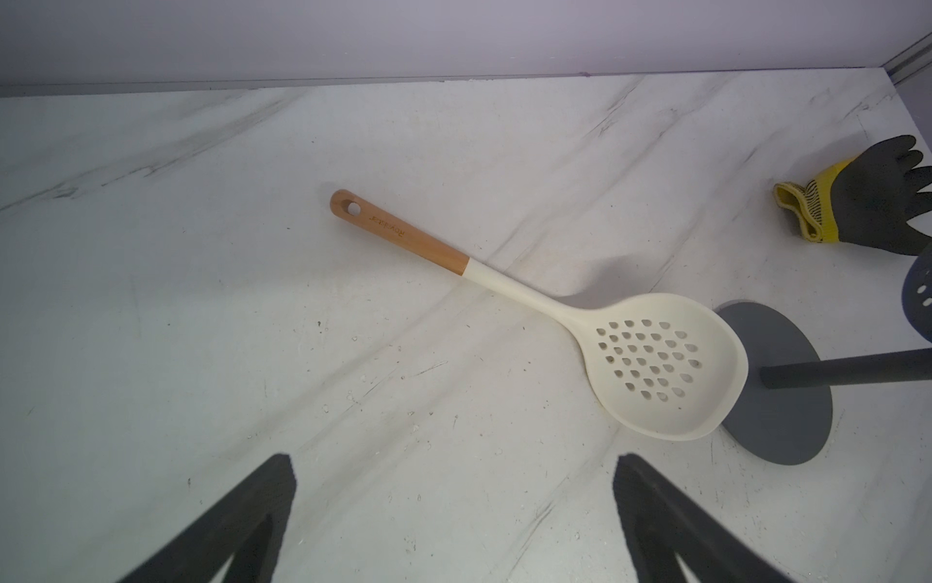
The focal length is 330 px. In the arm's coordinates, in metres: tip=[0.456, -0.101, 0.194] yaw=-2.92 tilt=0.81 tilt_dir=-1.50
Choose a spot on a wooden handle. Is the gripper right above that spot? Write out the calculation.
Wooden handle: at (370, 219)
Spot straight below the gripper: (424, 430)
Error right in the image ~ -0.050 m
Error up in the image ~ 0.155 m
Image right, in the arm's axes = (cos(yaw), sin(yaw)) = (cos(-2.92), sin(-2.92)) = (-0.976, -0.220)
Image up, in the arm's axes = (-sin(yaw), cos(yaw)) = (0.220, -0.976)
Move = error right * image right + error up * image up = -0.050 * (-0.976, -0.220) + 0.155 * (0.220, -0.976) = (0.083, -0.140) m
Target = tip + move = (0.456, -0.101) + (0.083, -0.140) = (0.539, -0.241) m
Distance to move = sqrt(0.083**2 + (-0.140)**2) = 0.163 m
Lined up (within 0.02 m)? 0.163 >= 0.02, so no
